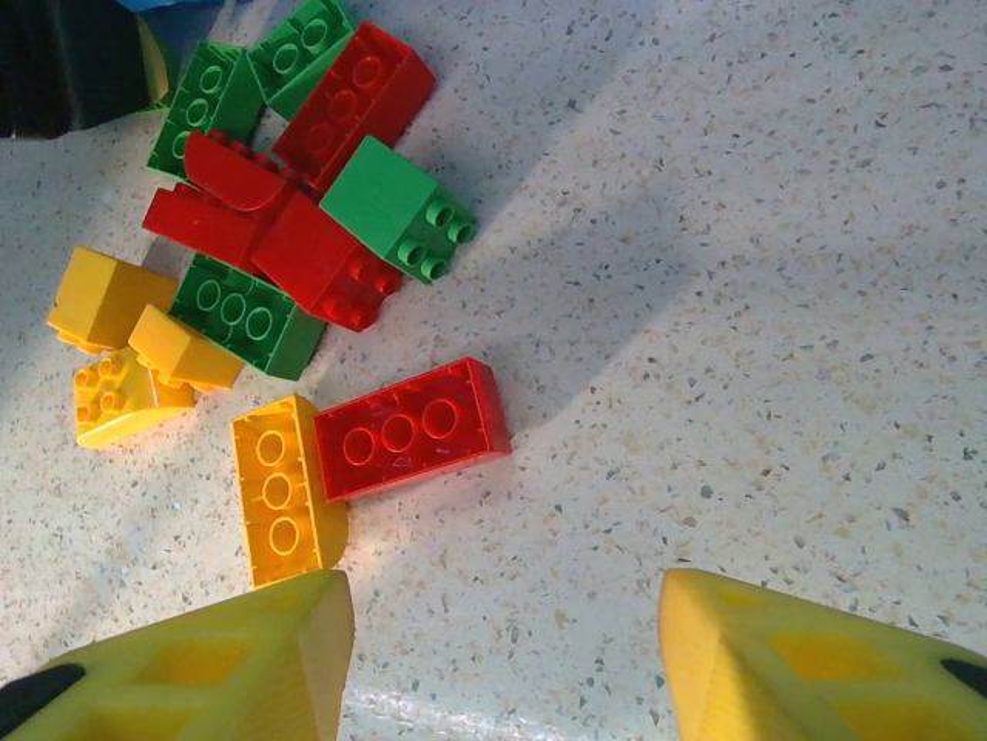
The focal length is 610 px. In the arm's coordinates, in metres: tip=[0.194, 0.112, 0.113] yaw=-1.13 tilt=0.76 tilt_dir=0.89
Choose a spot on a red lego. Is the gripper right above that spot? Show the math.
Red lego: at (426, 425)
Spot straight below the gripper: (631, 553)
Offset right in the image ≈ -0.060 m
Offset up in the image ≈ 0.041 m
Image right, in the arm's axes = (cos(yaw), sin(yaw)) = (cos(-1.13), sin(-1.13)) = (0.427, -0.904)
Image up, in the arm's axes = (-sin(yaw), cos(yaw)) = (0.904, 0.427)
Move = offset right × image right + offset up × image up = -0.060 × (0.427, -0.904) + 0.041 × (0.904, 0.427) = (0.011, 0.072) m
New position = tip + move = (0.194, 0.112) + (0.011, 0.072) = (0.205, 0.184) m
Length of the move = √(0.011² + 0.072²) = 0.073 m
Lined up (within 0.02 m)? 0.073 ≥ 0.02, so no
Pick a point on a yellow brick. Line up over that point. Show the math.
Yellow brick: at (296, 531)
Spot straight below the gripper: (631, 553)
Offset right in the image ≈ -0.111 m
Offset up in the image ≈ 0.006 m
Image right, in the arm's axes = (cos(yaw), sin(yaw)) = (cos(-1.13), sin(-1.13)) = (0.427, -0.904)
Image up, in the arm's axes = (-sin(yaw), cos(yaw)) = (0.904, 0.427)
Move = offset right × image right + offset up × image up = -0.111 × (0.427, -0.904) + 0.006 × (0.904, 0.427) = (-0.042, 0.103) m
New position = tip + move = (0.194, 0.112) + (-0.042, 0.103) = (0.152, 0.215) m
Length of the move = √((-0.042)² + 0.103²) = 0.111 m
Lined up before moving (within 0.02 m)? 0.111 ≥ 0.02, so no
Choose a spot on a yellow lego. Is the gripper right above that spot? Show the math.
Yellow lego: at (104, 294)
Spot straight below the gripper: (631, 553)
Offset right in the image ≈ -0.212 m
Offset up in the image ≈ 0.104 m
Image right, in the arm's axes = (cos(yaw), sin(yaw)) = (cos(-1.13), sin(-1.13)) = (0.427, -0.904)
Image up, in the arm's axes = (-sin(yaw), cos(yaw)) = (0.904, 0.427)
Move = offset right × image right + offset up × image up = -0.212 × (0.427, -0.904) + 0.104 × (0.904, 0.427) = (0.003, 0.236) m
New position = tip + move = (0.194, 0.112) + (0.003, 0.236) = (0.197, 0.348) m
Length of the move = √(0.003² + 0.236²) = 0.236 m
Lined up (within 0.02 m)? 0.236 ≥ 0.02, so no
